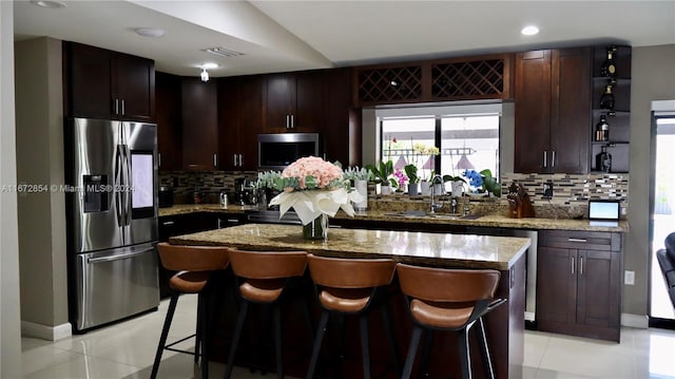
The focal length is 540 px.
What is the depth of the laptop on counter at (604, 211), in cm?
465.2
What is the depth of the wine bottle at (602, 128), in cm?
466.4
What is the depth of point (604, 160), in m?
4.752
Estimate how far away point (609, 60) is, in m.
4.609
